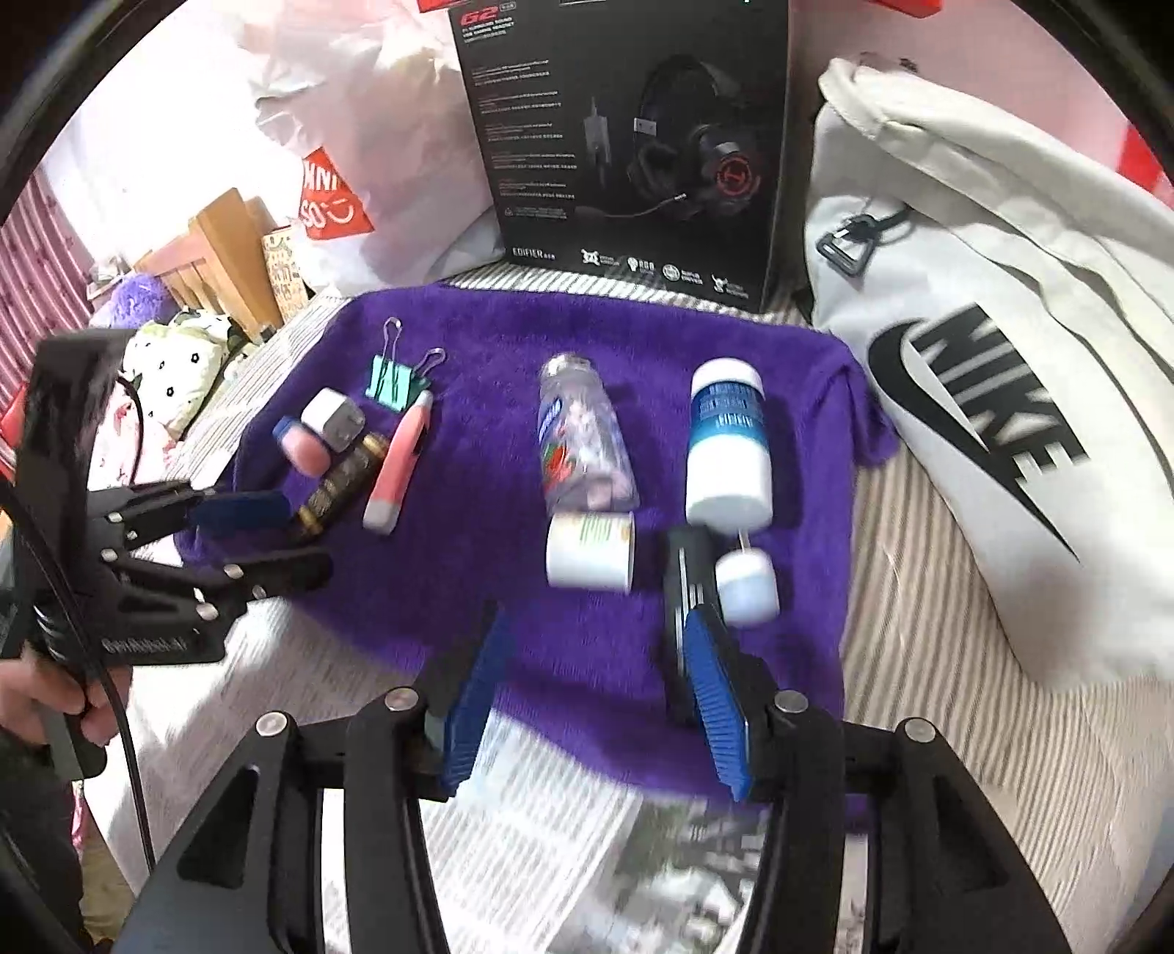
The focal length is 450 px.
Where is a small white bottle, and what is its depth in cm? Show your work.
Location: (591, 549)
Endpoints: (546, 548), (633, 553)
Size in pixels = √((633 - 546)² + (553 - 548)²) = 87 px
Physical size ≈ 3.3 cm
Distance = focal length · physical size / size in pixels = 450 · 3.3 / 87 = 17.1 cm
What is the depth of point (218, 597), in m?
0.114
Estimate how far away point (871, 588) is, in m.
0.176
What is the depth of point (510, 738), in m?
0.160
